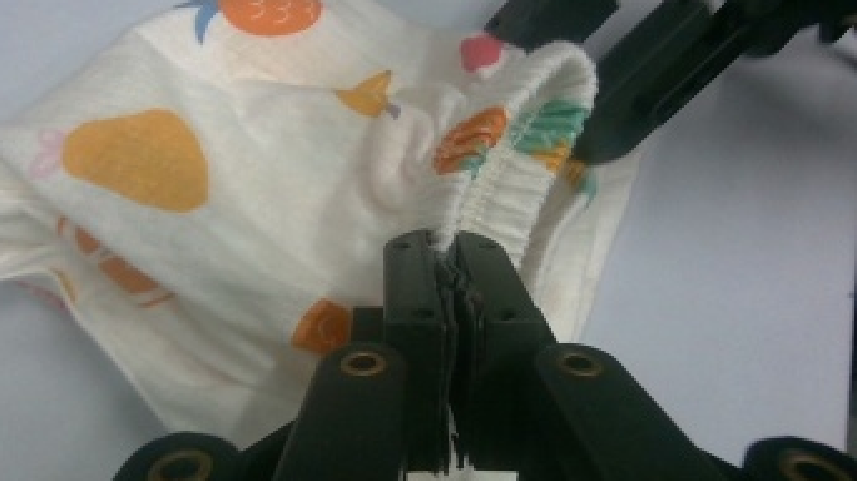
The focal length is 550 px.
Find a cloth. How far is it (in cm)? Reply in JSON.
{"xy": [169, 186], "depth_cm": 9.8}
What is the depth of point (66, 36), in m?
0.17
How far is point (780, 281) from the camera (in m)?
0.17
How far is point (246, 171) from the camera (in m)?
0.11
